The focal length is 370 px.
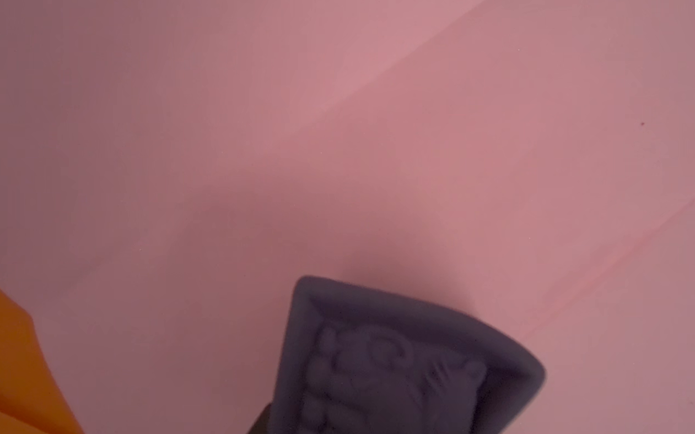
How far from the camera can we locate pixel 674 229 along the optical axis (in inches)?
4.59

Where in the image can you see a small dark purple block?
[400, 397]

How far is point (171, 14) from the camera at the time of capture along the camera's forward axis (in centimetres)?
14.9

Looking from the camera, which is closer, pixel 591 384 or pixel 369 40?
pixel 591 384

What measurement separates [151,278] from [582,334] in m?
0.14

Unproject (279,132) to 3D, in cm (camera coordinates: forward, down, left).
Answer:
(13.4, -2.8, 2.4)

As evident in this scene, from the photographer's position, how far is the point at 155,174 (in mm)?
134

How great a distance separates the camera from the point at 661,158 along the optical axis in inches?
4.74

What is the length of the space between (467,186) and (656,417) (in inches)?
3.57

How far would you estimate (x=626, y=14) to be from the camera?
0.427 ft

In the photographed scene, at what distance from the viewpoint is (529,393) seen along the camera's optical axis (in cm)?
7.2

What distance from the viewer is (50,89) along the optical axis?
144mm

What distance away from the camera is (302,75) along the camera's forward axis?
0.14 m

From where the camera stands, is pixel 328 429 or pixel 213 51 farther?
pixel 213 51

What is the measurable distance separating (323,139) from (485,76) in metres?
0.06

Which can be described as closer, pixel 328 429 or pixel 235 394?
pixel 328 429

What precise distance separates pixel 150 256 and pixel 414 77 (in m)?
0.11

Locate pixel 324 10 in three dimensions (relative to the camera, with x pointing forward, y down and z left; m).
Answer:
(0.141, -0.073, 0.008)
